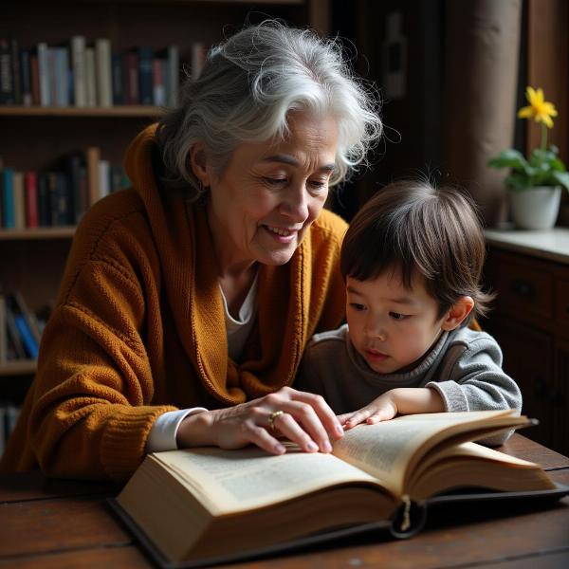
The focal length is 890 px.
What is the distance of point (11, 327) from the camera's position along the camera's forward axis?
331 centimetres

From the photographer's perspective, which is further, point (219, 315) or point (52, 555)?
point (219, 315)

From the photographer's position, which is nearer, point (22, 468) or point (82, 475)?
point (82, 475)

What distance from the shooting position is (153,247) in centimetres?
153

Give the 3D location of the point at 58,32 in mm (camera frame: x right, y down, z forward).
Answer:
(-872, -971, 3420)

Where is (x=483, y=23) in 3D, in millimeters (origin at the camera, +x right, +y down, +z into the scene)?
(650, -855, 2902)

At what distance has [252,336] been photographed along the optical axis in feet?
5.62

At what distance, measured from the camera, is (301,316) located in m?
1.66

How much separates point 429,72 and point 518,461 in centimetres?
252

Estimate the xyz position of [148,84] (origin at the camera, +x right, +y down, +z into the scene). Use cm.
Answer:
(-52, -76, 339)

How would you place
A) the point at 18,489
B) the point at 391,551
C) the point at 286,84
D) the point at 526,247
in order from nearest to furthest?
the point at 391,551, the point at 18,489, the point at 286,84, the point at 526,247

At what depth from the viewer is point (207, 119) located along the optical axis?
152 centimetres

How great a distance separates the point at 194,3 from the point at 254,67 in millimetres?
2054

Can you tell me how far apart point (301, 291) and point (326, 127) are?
0.34 meters

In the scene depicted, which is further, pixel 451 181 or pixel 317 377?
pixel 451 181

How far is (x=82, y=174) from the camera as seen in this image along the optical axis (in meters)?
3.37

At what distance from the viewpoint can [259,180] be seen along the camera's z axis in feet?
4.87

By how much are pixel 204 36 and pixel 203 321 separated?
2.28 metres

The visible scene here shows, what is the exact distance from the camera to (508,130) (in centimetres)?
299

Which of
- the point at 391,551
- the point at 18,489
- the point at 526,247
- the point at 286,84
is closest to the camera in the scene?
the point at 391,551

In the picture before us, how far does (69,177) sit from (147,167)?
1.85 metres

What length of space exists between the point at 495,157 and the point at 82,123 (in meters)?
1.61

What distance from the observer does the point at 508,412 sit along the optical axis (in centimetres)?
105
